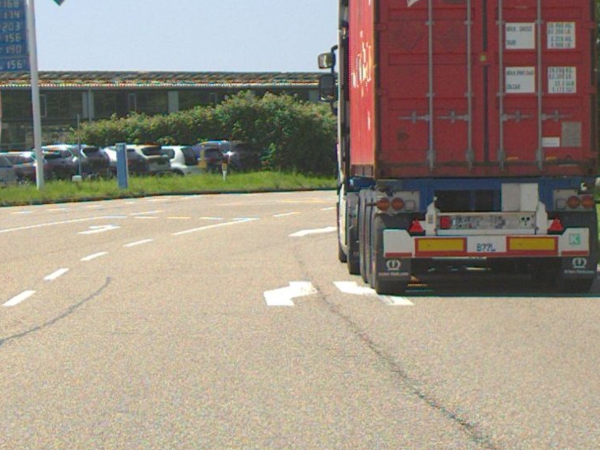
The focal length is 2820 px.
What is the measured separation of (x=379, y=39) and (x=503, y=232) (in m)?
5.60

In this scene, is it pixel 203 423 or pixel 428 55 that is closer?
pixel 203 423

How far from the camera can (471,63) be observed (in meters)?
30.3

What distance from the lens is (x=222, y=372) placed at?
21064 mm

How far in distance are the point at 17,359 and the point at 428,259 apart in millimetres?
8900

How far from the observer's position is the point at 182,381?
2009 cm

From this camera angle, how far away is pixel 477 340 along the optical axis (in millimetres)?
25060

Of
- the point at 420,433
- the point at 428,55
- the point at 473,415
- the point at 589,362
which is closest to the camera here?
the point at 420,433

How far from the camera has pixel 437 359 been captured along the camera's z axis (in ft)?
74.7

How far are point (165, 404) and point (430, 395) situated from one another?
6.88 ft

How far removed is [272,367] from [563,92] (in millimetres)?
9664

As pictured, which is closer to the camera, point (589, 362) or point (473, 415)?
point (473, 415)

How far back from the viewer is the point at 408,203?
30.7m

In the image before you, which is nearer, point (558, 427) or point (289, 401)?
point (558, 427)

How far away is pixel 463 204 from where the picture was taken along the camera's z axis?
102ft

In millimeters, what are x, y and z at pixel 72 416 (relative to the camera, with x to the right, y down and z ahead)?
(-1379, 1161, 17114)

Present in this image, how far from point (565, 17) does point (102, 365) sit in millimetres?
10470

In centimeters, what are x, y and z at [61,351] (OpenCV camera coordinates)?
(-196, 104, 2313)

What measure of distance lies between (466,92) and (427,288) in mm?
2121

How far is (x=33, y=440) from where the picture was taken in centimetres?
1552

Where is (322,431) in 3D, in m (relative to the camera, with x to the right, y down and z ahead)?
(0.13, 1.19, 16.35)

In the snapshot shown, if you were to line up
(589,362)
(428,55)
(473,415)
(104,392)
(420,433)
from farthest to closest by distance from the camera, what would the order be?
1. (428,55)
2. (589,362)
3. (104,392)
4. (473,415)
5. (420,433)

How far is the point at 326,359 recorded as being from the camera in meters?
22.6
